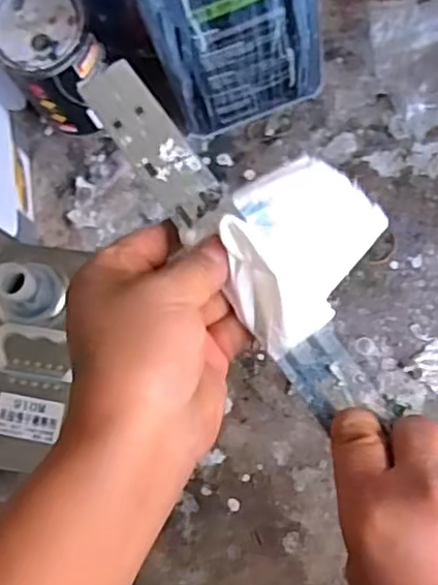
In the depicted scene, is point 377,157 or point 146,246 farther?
point 377,157

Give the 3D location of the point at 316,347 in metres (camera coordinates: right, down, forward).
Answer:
(0.050, 0.029, 0.327)

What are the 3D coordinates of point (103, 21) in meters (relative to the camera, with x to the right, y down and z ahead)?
(-0.127, -0.301, 0.801)

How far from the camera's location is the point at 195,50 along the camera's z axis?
2.194 ft

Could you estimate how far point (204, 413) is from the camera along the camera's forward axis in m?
0.297

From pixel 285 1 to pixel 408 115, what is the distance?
0.705 feet

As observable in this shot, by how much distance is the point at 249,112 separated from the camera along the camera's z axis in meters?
0.785

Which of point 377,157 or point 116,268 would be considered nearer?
point 116,268

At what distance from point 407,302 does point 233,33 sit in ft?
1.063

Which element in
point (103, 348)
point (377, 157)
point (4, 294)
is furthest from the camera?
point (377, 157)

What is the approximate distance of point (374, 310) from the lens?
2.342 ft

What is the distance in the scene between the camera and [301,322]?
1.044ft

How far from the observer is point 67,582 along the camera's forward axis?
26.2 cm

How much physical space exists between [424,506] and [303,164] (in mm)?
207

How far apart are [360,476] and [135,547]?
0.106m

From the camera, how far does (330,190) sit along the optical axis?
1.207ft

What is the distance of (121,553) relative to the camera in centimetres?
27.5

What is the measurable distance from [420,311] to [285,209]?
1.308 ft

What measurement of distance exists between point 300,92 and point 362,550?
636mm

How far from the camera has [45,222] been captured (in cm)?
82.3

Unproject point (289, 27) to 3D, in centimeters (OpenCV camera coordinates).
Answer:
(7.3, -25.8, 68.2)

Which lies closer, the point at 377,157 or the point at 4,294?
the point at 4,294

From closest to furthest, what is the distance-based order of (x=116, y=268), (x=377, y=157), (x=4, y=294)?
(x=116, y=268), (x=4, y=294), (x=377, y=157)
